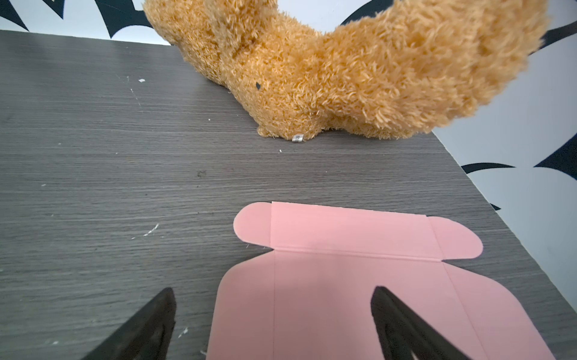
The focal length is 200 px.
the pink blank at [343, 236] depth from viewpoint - 17 centimeters
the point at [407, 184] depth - 21 centimeters
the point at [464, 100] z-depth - 10 centimeters
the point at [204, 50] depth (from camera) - 21 centimeters
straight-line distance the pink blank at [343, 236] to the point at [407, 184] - 11 centimeters
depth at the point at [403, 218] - 18 centimeters
